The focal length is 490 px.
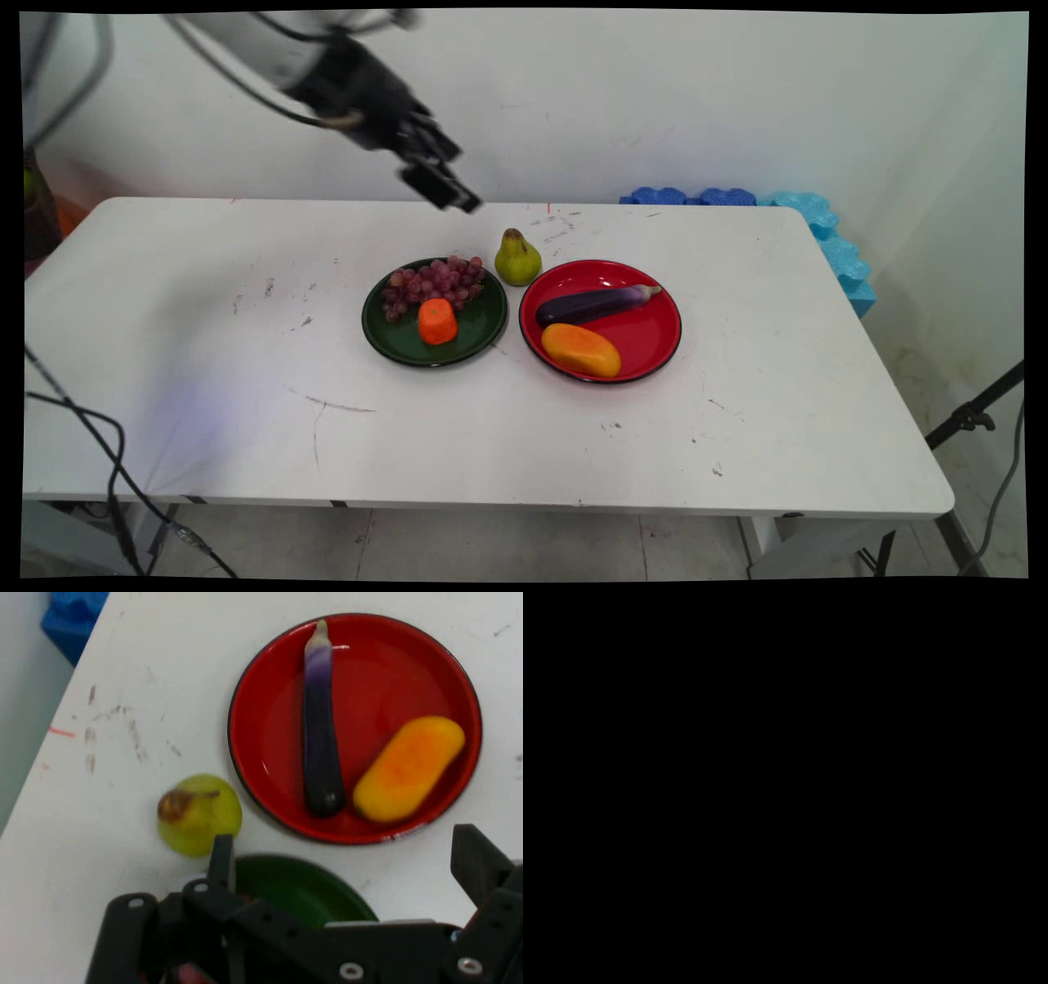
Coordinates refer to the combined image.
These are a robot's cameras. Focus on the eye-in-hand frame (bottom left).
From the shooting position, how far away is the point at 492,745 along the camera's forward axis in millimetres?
496

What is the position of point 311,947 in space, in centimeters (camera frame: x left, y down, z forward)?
(-1.0, 3.3, 10.1)

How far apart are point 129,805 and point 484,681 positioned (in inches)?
15.40

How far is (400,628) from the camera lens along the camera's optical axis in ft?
1.674

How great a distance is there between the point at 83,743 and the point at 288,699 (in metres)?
0.230

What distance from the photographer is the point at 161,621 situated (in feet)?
1.931

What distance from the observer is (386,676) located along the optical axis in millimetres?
524

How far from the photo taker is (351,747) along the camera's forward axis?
19.86 inches

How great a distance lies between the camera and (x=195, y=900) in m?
0.129

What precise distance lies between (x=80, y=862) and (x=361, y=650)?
14.36 inches

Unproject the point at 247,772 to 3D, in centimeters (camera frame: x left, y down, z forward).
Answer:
(1.5, -1.5, 48.6)

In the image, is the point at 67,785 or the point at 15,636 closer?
the point at 67,785

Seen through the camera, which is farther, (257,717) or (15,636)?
(15,636)

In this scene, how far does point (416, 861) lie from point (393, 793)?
7.7 cm

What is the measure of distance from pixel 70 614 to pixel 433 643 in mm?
507

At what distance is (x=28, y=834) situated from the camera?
51.6 cm

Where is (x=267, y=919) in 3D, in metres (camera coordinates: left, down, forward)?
(-0.001, 0.030, 0.114)

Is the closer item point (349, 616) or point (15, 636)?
point (349, 616)

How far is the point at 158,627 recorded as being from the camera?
586 millimetres

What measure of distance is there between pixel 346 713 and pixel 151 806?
0.226 m

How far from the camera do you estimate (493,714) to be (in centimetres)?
50.7
